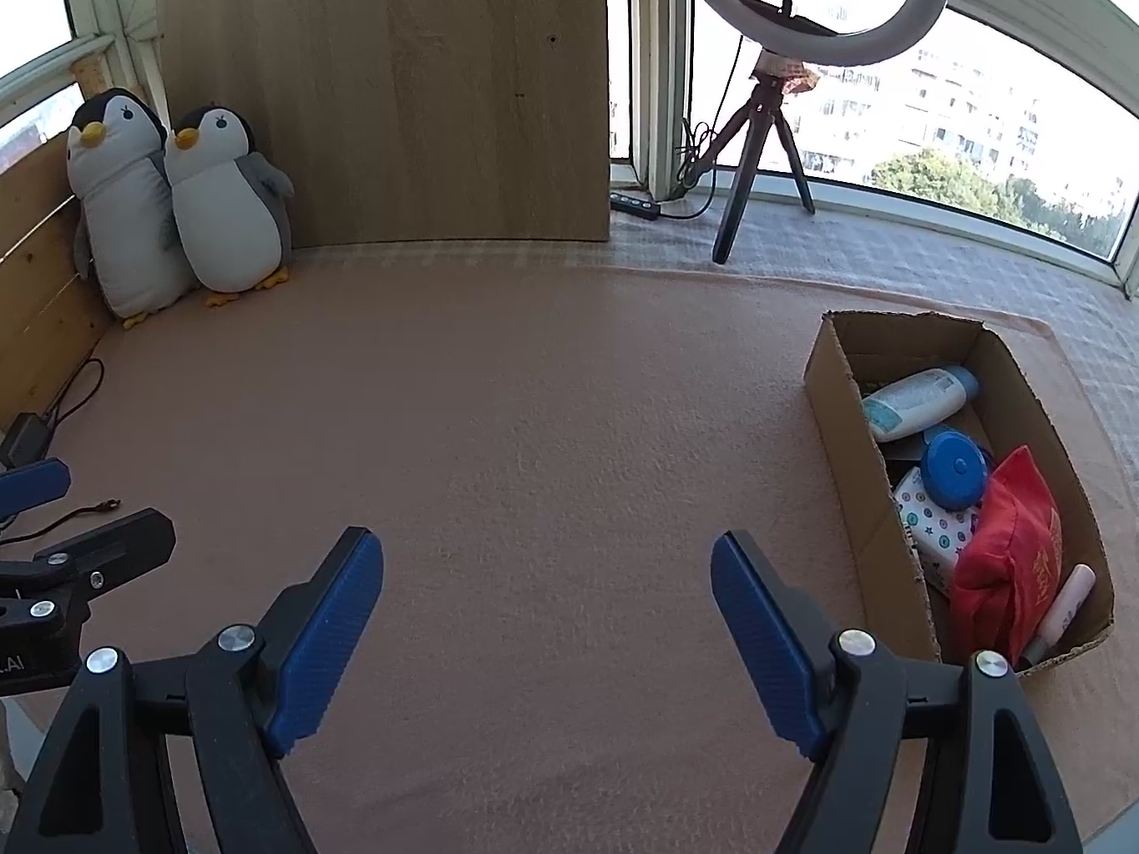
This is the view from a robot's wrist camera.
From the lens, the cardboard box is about 33.3 centimetres away.
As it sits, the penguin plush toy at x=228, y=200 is 19.7 centimetres tall.
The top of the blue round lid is 5.4 centimetres above the bed.
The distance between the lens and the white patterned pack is 22.3 centimetres.
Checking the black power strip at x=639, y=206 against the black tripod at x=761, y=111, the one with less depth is the black tripod.
